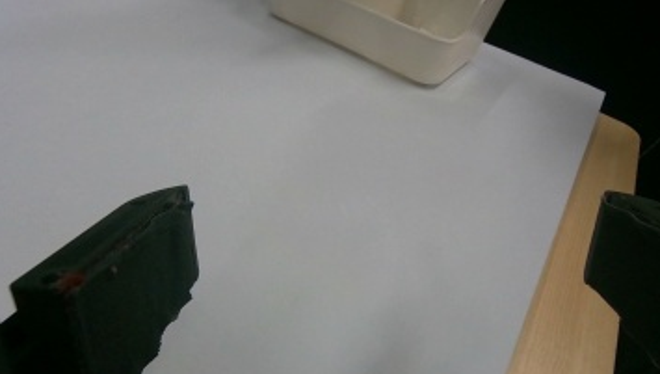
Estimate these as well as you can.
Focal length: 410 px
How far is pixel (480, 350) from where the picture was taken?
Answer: Maybe 19.5 cm.
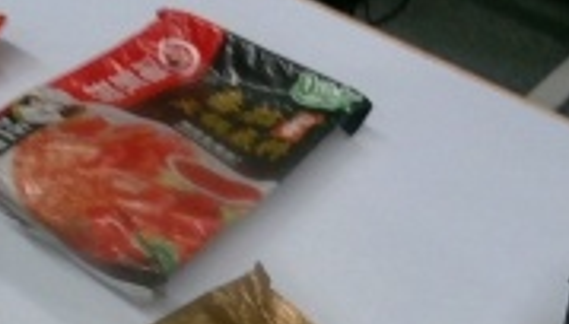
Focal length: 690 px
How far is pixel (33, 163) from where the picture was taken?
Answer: Maybe 32.0 cm.
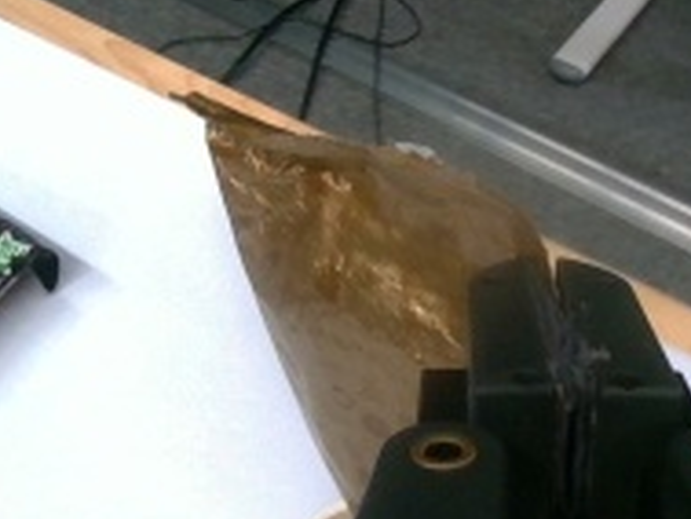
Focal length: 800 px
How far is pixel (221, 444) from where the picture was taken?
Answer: Maybe 30.9 cm.
